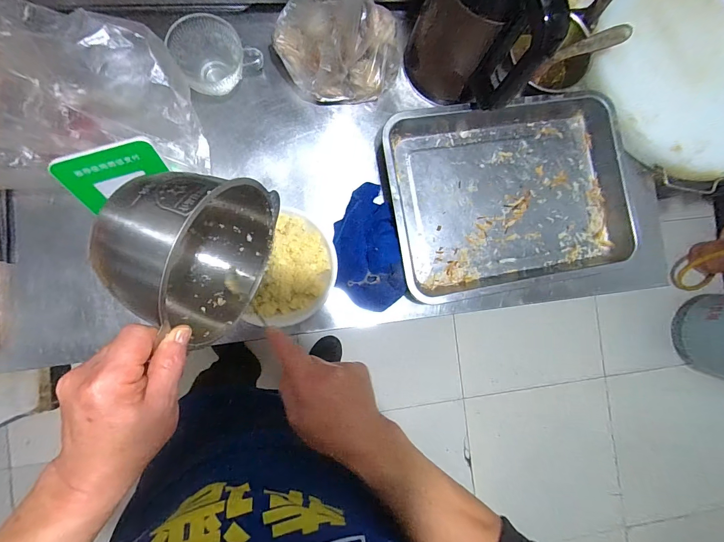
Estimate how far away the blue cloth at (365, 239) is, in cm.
54.5
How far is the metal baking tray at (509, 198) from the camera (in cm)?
58.2
